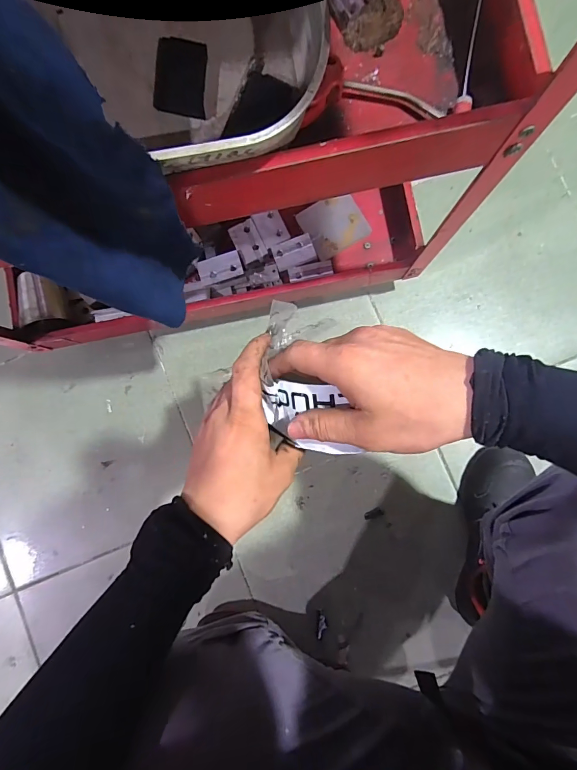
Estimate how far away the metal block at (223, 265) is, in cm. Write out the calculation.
Edge pixels: (198, 275), (241, 261)
True size ≈ 7.3 cm
Size in the image = √((241 - 198)² + (275 - 261)²) = 45 px
Focal length ≈ 380 px
Depth = focal length · true size / size in the image = 380 · 7.3 / 45 = 61.6 cm
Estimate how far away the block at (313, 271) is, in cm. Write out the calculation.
Edge pixels: (288, 276), (333, 267)
True size ≈ 7.5 cm
Size in the image = √((333 - 288)² + (276 - 267)²) = 46 px
Depth = focal length · true size / size in the image = 380 · 7.5 / 46 = 62.0 cm
